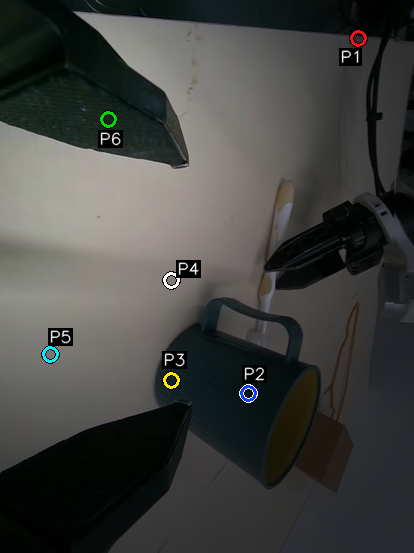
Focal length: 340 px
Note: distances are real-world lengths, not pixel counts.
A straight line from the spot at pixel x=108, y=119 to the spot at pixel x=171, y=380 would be 19.5 centimetres long.
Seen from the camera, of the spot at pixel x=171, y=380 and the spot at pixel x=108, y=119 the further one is the spot at pixel x=171, y=380.
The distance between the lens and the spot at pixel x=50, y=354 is 17.9 centimetres.
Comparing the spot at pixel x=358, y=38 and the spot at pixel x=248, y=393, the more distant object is the spot at pixel x=358, y=38.
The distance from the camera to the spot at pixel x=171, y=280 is 24.3 centimetres.
